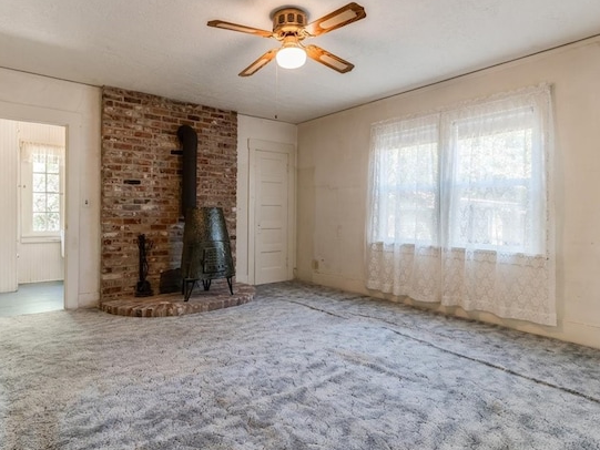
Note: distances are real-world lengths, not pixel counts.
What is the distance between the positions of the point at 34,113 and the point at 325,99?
3327mm

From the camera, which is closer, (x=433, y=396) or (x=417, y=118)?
(x=433, y=396)

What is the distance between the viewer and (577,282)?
3.22 metres

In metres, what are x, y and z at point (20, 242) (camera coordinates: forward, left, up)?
(5.42, 4.35, -0.27)

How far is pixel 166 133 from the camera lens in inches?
181

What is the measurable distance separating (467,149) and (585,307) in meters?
1.74

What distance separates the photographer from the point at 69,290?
3969mm

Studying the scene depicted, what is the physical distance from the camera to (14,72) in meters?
3.61

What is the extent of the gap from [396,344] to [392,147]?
2.45 metres

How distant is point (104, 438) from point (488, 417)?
1.97 metres

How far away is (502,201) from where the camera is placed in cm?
355

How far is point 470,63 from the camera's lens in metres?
3.63

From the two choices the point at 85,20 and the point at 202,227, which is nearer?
the point at 85,20

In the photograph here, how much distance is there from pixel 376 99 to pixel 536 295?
9.40 feet

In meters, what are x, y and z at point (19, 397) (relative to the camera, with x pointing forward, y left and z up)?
(2.03, 1.64, -1.01)

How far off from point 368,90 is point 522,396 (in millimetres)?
3432

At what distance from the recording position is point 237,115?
5313mm

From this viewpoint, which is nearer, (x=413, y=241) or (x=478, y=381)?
(x=478, y=381)

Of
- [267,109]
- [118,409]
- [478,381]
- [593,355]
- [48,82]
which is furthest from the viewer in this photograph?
[267,109]

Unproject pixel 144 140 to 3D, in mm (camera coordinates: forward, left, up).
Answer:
(4397, 1926, 1051)

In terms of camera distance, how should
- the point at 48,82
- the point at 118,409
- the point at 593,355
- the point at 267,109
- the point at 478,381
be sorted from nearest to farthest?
1. the point at 118,409
2. the point at 478,381
3. the point at 593,355
4. the point at 48,82
5. the point at 267,109

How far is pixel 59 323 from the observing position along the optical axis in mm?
3457

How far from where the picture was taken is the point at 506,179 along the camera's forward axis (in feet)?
11.6
